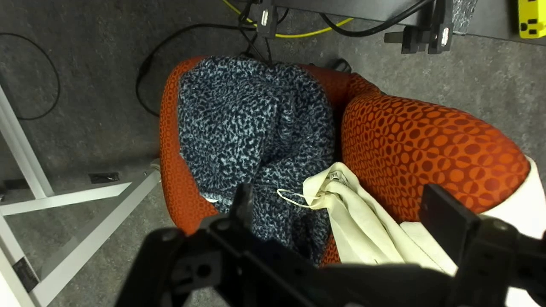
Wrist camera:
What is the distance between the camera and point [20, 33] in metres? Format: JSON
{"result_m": 1.195}
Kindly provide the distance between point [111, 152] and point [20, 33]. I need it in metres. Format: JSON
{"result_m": 0.549}
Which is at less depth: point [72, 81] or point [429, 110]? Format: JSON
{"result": "point [429, 110]"}
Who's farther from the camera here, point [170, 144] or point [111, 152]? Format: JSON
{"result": "point [111, 152]"}
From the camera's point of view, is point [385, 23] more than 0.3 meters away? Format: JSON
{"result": true}
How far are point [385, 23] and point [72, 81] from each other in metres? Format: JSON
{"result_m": 1.272}
